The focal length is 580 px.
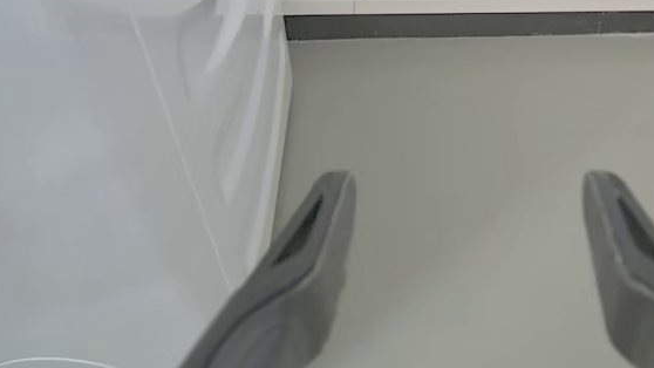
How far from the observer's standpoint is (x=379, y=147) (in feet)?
2.483

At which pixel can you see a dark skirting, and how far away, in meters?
[497, 24], 0.887 meters

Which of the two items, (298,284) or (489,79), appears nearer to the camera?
(298,284)

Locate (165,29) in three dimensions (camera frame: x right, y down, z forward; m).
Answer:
(-0.090, -0.089, 0.353)

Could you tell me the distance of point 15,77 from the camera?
0.263m

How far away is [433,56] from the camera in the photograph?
2.907 feet

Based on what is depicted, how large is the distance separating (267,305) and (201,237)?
0.330 meters

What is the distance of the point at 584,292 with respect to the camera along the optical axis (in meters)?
0.565

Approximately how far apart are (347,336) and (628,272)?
0.512 metres

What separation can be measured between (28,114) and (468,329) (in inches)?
16.56

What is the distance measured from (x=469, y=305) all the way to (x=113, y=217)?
36.8cm

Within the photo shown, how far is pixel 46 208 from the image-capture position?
12.66 inches

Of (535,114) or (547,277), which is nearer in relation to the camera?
(547,277)

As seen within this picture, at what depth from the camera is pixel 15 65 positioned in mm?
258

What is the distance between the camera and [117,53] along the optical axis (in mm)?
289

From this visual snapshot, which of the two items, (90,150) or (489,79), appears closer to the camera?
(90,150)

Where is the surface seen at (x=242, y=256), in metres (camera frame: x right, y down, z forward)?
(-0.070, 0.061, 0.526)

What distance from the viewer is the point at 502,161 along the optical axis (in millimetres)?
709
